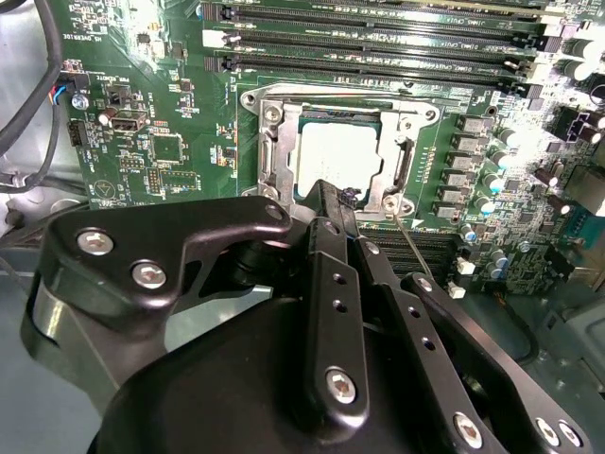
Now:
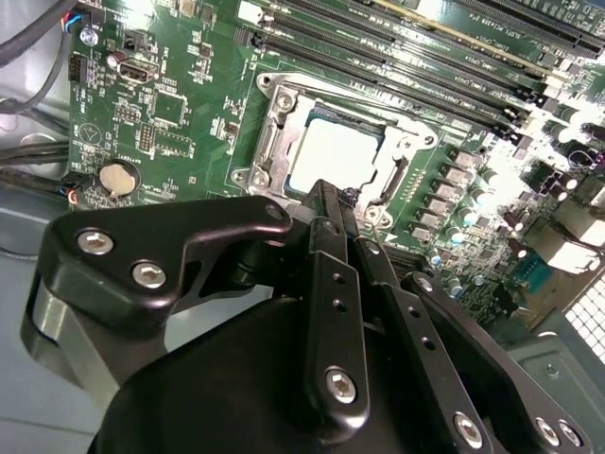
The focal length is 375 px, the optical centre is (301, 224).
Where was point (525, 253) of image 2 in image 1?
[568, 208]
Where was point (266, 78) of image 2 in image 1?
[249, 97]
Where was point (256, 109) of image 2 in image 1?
[248, 128]
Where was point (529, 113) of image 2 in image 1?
[534, 58]
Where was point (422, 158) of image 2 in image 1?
[427, 135]
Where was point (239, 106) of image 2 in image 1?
[231, 129]
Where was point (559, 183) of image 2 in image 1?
[589, 124]
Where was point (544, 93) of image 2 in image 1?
[545, 33]
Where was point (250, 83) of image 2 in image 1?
[236, 105]
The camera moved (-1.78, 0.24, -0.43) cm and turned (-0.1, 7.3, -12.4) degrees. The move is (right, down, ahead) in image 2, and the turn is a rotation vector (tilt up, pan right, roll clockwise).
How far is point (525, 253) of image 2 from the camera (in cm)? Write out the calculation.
Same point in image 1: (568, 208)
Lens distortion: small
Corrected for the turn = (568, 208) rotated by (0.1, -7.3, 12.4) degrees = (500, 257)
Shift in x = 500 − 525 = -25 px
Pixels from centre = 500 − 301 = 199 px
Depth = (focal length × move right − pixels from centre × move ahead) / shift = (375 × (-1.78) − 199 × (-0.43)) / (-25) = (-667.5 − (-85.57)) / (-25) = -581.93 / (-25) = 23.3 cm
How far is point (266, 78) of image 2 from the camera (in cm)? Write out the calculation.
Same point in image 1: (249, 97)
Lens distortion: small
Corrected for the turn = (249, 97) rotated by (0.1, -7.3, 12.4) degrees = (229, 80)
Shift in x = 229 − 266 = -37 px
Pixels from centre = 229 − 301 = -72 px
Depth = (focal length × move right − pixels from centre × move ahead) / shift = (375 × (-1.78) − (-72) × (-0.43)) / (-37) = (-667.5 − 30.96) / (-37) = -698.46 / (-37) = 18.9 cm
